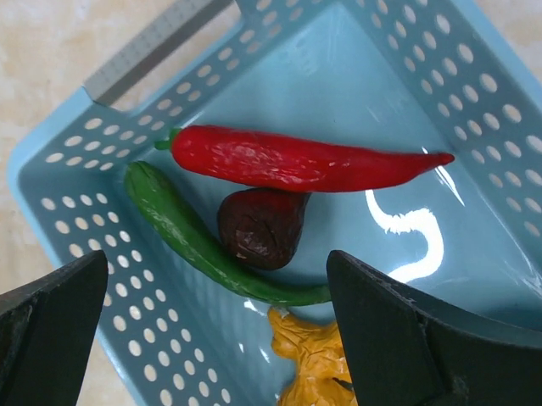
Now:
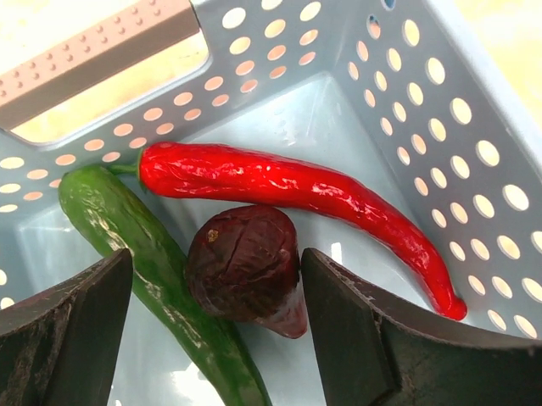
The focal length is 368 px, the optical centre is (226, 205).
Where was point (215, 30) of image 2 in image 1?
out of view
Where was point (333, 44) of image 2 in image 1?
out of view
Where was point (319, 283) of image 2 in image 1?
on the gripper
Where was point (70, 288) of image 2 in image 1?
on the gripper
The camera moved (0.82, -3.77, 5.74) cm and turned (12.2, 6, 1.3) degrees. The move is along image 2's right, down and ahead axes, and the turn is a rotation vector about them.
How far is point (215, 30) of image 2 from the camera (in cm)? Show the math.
Same point in image 1: out of view, so can't triangulate
Depth ~ 12.9 cm
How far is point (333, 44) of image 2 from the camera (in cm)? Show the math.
Same point in image 1: out of view, so can't triangulate
Depth ~ 16.0 cm
